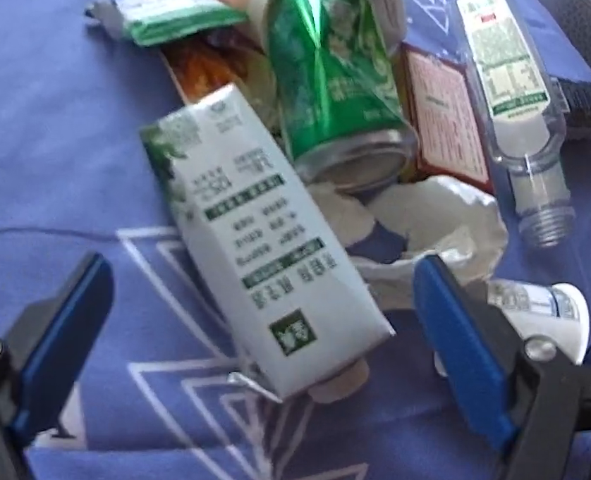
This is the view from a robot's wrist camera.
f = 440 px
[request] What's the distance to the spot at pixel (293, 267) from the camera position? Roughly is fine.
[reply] 15 cm
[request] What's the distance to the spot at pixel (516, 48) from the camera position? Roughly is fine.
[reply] 26 cm
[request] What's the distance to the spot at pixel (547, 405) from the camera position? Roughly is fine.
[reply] 6 cm
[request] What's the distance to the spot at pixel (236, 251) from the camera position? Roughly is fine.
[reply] 15 cm
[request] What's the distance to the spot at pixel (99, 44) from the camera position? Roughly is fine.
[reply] 23 cm
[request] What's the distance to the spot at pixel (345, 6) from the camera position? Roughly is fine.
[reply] 19 cm
